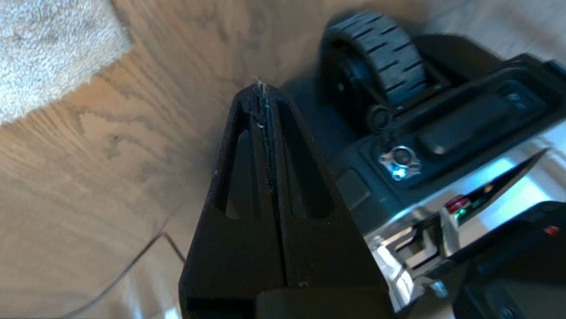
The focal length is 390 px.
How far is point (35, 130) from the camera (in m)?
0.423
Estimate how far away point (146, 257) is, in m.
0.820
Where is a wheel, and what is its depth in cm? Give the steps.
Position in the image: (370, 50)
Edge pixels: (322, 58), (421, 58)
Apparent size = 421 - 322 = 99 px
Physical size ~ 11.7 cm
Depth = focal length * physical size / apparent size = 390 * 11.7 / 99 = 46.1 cm
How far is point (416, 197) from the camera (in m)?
0.353
